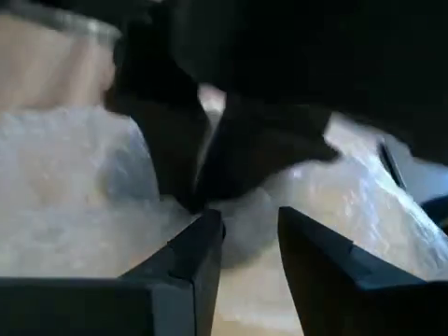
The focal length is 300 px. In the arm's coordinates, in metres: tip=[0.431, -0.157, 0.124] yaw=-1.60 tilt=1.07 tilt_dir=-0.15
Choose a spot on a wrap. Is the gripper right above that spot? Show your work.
Wrap: pixel (42, 187)
Going straight down, the gripper lands at: (249, 223)
Error right in the image: about -0.126 m
Error up in the image: about 0.081 m
Image right, in the arm's axes = (cos(yaw), sin(yaw)) = (cos(-1.60), sin(-1.60)) = (-0.029, -1.000)
Image up, in the arm's axes = (-sin(yaw), cos(yaw)) = (1.000, -0.029)
Move = error right * image right + error up * image up = -0.126 * (-0.029, -1.000) + 0.081 * (1.000, -0.029) = (0.085, 0.124) m
New position = tip + move = (0.431, -0.157) + (0.085, 0.124) = (0.516, -0.033) m
Distance to move = sqrt(0.085^2 + 0.124^2) = 0.150 m
Lined up (within 0.02 m)? 0.150 >= 0.02, so no
